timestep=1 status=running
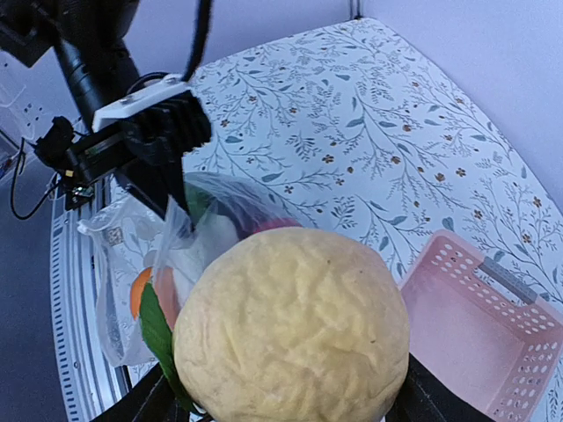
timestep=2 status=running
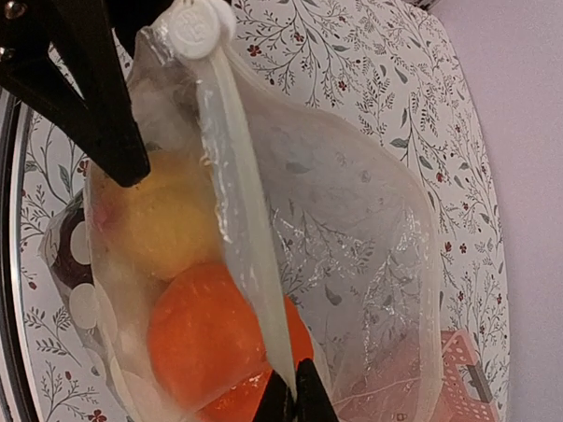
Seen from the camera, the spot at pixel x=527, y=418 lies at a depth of 40.1 centimeters.
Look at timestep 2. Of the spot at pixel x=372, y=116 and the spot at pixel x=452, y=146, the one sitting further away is the spot at pixel x=452, y=146.
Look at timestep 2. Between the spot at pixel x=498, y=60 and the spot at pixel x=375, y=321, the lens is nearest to the spot at pixel x=375, y=321.
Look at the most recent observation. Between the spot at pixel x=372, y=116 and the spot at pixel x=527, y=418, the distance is 65.1 centimeters.
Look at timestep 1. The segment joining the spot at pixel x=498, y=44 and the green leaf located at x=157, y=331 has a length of 57.1 centimeters.
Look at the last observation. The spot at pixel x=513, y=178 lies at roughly 47.4 centimeters from the camera.
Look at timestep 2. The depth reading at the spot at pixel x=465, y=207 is 45.5 centimeters.
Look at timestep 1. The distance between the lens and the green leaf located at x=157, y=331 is 7.3 centimeters.
